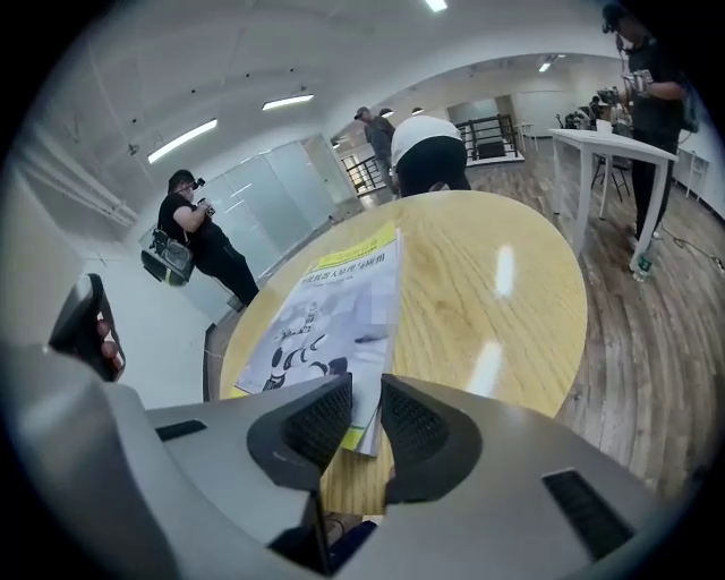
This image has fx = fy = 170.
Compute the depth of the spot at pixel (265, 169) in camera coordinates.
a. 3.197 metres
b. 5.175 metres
a.
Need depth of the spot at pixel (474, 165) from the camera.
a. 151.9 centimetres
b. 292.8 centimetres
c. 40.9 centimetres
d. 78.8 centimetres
b.
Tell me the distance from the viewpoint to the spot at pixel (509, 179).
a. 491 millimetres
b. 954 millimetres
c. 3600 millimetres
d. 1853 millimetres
d.
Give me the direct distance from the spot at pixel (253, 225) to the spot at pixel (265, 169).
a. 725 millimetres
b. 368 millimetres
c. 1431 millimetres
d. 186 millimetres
c.
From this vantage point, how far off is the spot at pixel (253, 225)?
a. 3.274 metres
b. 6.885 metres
a.
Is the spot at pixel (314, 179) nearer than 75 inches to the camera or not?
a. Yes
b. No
b.
